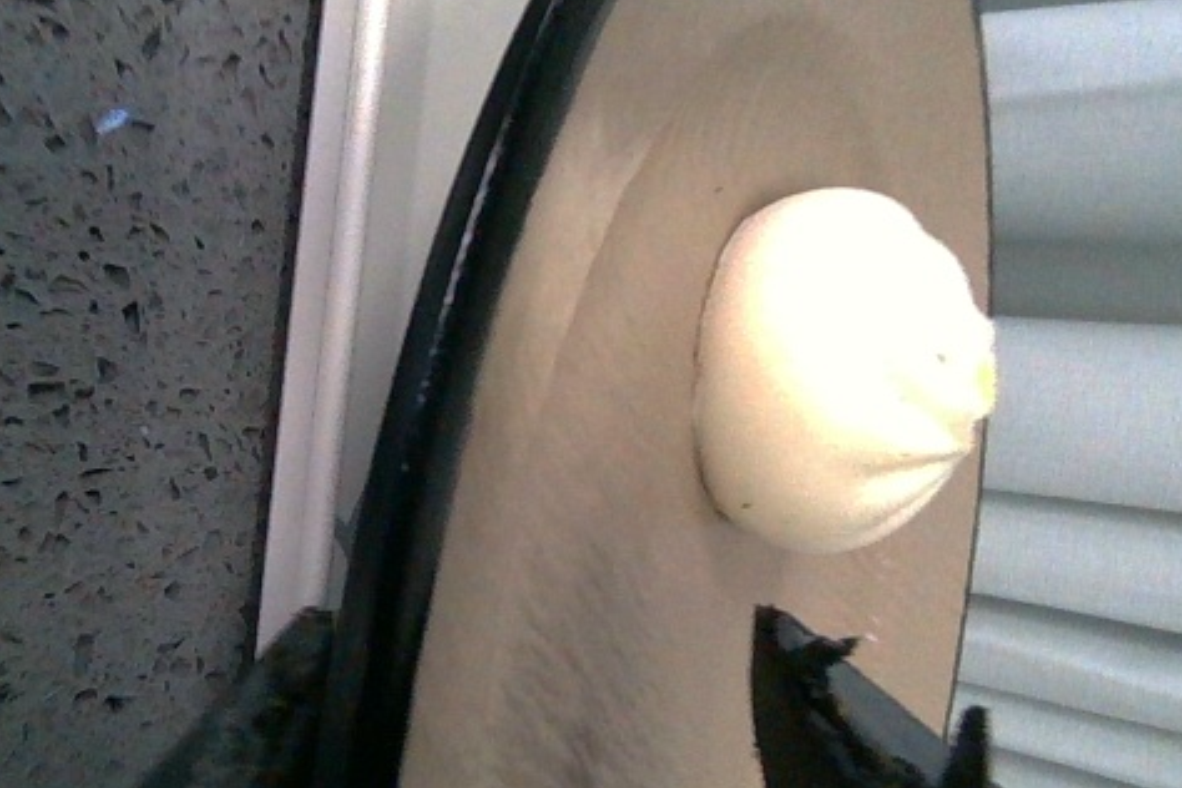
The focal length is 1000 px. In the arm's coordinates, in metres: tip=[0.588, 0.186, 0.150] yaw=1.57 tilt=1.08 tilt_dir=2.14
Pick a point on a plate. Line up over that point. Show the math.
Plate: pixel (644, 432)
Going straight down, the gripper lands at: (288, 599)
Error right in the picture ≈ 0.042 m
Error up in the picture ≈ 0.019 m
Picture right, in the arm's axes = (cos(yaw), sin(yaw)) = (cos(1.57), sin(1.57)) = (0.001, 1.000)
Picture up, in the arm's axes = (-sin(yaw), cos(yaw)) = (-1.000, 0.001)
Move = error right · picture right + error up · picture up = 0.042 · (0.001, 1.000) + 0.019 · (-1.000, 0.001) = (-0.019, 0.042) m
Goal = tip + move = (0.588, 0.186) + (-0.019, 0.042) = (0.569, 0.228) m
Length of the move = √((-0.019)² + 0.042²) = 0.046 m
Lined up before moving (within 0.02 m)? 0.046 ≥ 0.02, so no
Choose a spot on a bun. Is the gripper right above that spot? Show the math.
Bun: pixel (844, 367)
Going straight down, the gripper lands at: (288, 599)
Error right in the picture ≈ 0.056 m
Error up in the picture ≈ 0.028 m
Picture right, in the arm's axes = (cos(yaw), sin(yaw)) = (cos(1.57), sin(1.57)) = (0.001, 1.000)
Picture up, in the arm's axes = (-sin(yaw), cos(yaw)) = (-1.000, 0.001)
Move = error right · picture right + error up · picture up = 0.056 · (0.001, 1.000) + 0.028 · (-1.000, 0.001) = (-0.028, 0.056) m
Goal = tip + move = (0.588, 0.186) + (-0.028, 0.056) = (0.560, 0.242) m
Length of the move = √((-0.028)² + 0.056²) = 0.063 m
Lined up (within 0.02 m)? 0.063 ≥ 0.02, so no
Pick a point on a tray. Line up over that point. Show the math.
Tray: pixel (397, 180)
Going straight down, the gripper lands at: (288, 599)
Error right in the picture ≈ 0.010 m
Error up in the picture ≈ 0.050 m
Picture right, in the arm's axes = (cos(yaw), sin(yaw)) = (cos(1.57), sin(1.57)) = (0.001, 1.000)
Picture up, in the arm's axes = (-sin(yaw), cos(yaw)) = (-1.000, 0.001)
Move = error right · picture right + error up · picture up = 0.010 · (0.001, 1.000) + 0.050 · (-1.000, 0.001) = (-0.050, 0.010) m
Goal = tip + move = (0.588, 0.186) + (-0.050, 0.010) = (0.538, 0.196) m
Length of the move = √((-0.050)² + 0.010²) = 0.051 m
Lined up before moving (within 0.02 m)? 0.051 ≥ 0.02, so no
